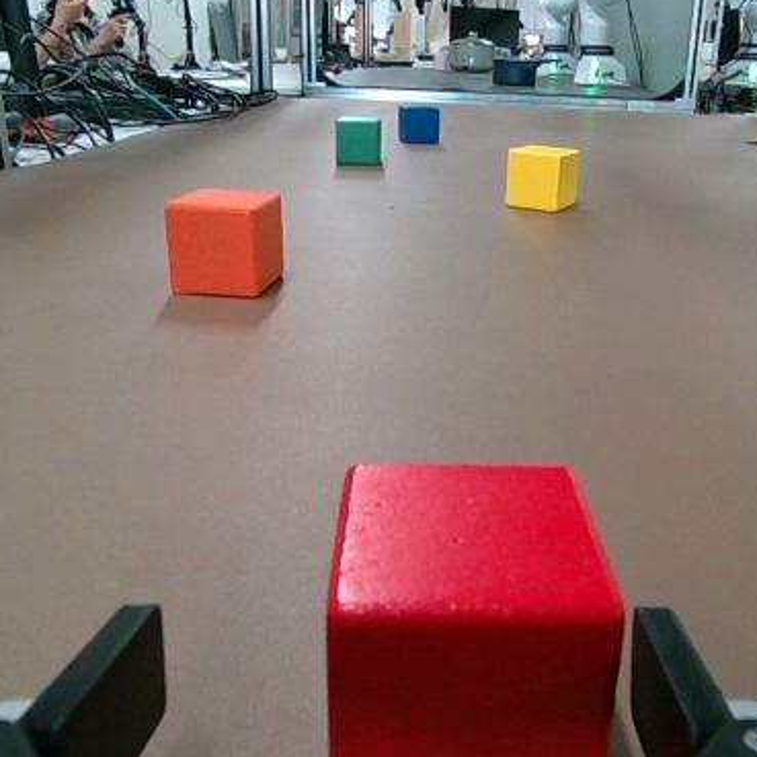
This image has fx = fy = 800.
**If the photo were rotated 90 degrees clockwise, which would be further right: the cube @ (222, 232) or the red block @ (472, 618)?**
the cube

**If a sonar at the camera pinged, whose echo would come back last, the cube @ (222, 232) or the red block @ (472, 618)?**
the cube

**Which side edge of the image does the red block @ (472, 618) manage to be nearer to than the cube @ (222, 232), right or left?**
right

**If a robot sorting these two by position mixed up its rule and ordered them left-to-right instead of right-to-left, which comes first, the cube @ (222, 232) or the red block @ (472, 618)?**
the cube

